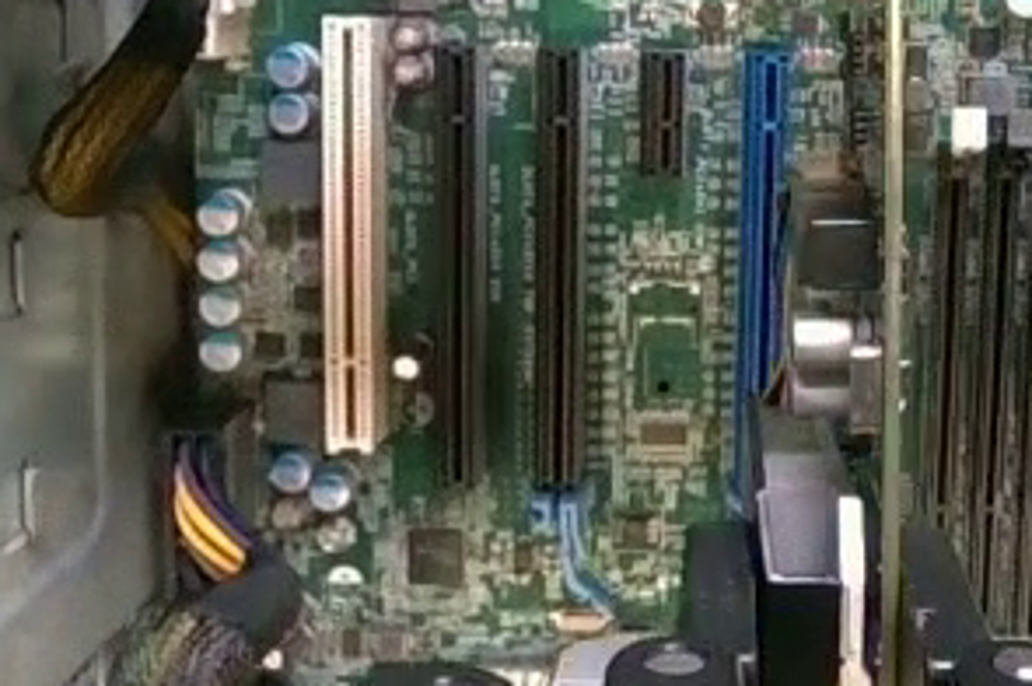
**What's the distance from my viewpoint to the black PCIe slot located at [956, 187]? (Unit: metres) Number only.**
0.277

